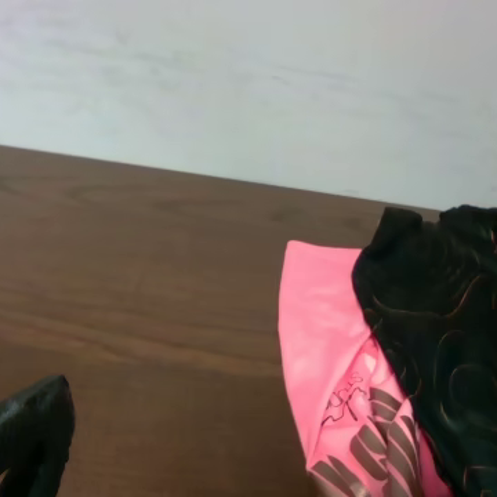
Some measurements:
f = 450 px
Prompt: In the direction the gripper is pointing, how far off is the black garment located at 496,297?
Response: Roughly 27.9 centimeters.

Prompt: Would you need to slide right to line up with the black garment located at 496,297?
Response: yep

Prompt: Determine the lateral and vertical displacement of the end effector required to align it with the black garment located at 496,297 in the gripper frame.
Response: Right by 18.6 centimeters and down by 13.9 centimeters.

